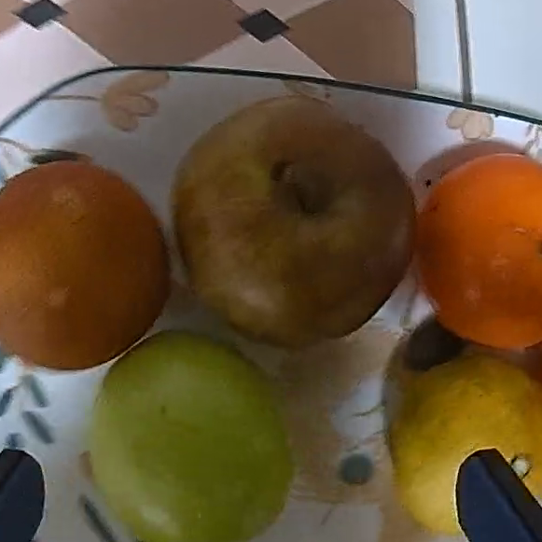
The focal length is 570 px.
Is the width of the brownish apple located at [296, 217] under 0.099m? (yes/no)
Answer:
yes
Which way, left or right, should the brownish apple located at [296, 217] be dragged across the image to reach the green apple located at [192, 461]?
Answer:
left
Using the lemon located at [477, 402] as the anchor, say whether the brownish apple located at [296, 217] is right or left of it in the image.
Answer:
left
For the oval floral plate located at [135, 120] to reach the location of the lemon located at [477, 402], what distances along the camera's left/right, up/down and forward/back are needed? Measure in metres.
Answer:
right: 0.101m, then down: 0.085m, then back: 0.018m
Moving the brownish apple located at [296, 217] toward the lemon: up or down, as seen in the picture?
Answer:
down
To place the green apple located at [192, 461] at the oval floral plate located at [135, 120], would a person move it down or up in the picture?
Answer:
up
